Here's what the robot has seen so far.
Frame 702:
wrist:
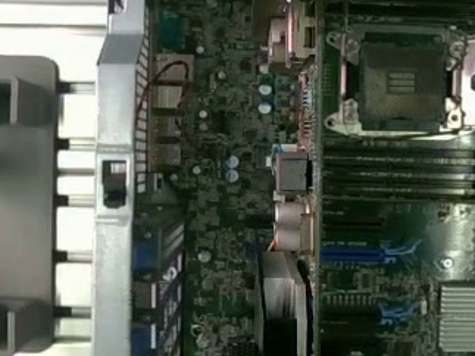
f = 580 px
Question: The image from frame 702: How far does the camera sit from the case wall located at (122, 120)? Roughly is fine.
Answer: Estimated at 24 cm.

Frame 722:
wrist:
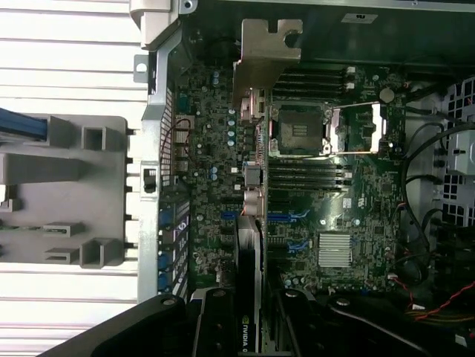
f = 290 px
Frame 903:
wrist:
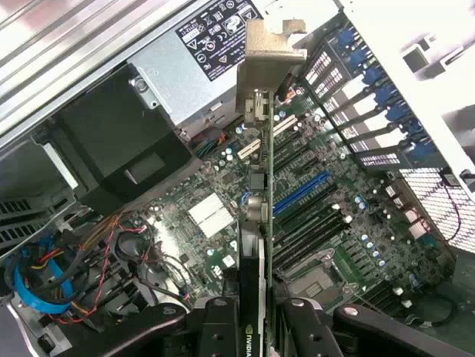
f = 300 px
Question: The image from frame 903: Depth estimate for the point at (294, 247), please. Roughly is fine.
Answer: Depth: 39 cm.

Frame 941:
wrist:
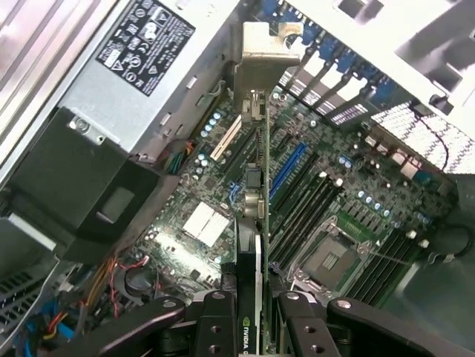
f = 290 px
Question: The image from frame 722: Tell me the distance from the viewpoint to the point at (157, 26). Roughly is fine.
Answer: 24 cm, roughly.

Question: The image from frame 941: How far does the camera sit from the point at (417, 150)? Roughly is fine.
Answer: 33 cm.

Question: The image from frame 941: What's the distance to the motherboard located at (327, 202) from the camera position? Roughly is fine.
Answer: Close to 37 cm.

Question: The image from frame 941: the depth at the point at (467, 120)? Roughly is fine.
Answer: About 22 cm from the camera.

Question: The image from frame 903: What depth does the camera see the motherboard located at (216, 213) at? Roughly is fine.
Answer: The camera is 39 cm from the motherboard located at (216, 213).

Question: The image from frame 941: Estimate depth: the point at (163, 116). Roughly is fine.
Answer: 24 cm, roughly.

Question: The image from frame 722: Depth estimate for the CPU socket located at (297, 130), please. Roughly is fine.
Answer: I'd say 39 cm.

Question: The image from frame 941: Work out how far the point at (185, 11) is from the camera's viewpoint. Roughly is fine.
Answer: 22 cm.

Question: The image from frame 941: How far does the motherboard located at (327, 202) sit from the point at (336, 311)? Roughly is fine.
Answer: That's roughly 29 cm.

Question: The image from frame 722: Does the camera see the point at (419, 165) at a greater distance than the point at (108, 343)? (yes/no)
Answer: yes

